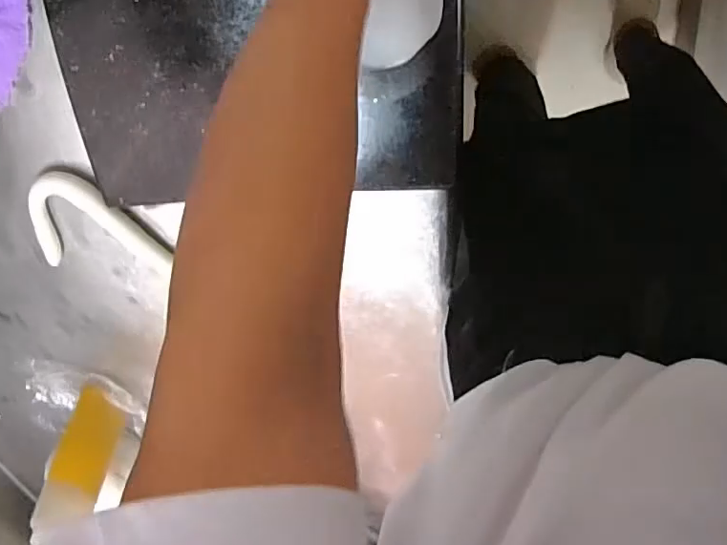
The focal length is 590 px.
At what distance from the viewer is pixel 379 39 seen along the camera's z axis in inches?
15.22

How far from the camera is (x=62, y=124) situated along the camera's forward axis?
457 millimetres

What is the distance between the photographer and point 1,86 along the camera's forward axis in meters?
0.43

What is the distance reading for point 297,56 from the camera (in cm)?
25.0

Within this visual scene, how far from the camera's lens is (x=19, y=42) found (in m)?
0.41

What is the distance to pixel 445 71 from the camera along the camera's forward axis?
0.40 meters

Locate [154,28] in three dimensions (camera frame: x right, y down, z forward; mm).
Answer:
(-153, -175, 380)

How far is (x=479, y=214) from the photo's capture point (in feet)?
2.16

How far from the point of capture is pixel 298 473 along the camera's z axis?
17.7 cm

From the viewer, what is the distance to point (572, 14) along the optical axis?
3.715ft
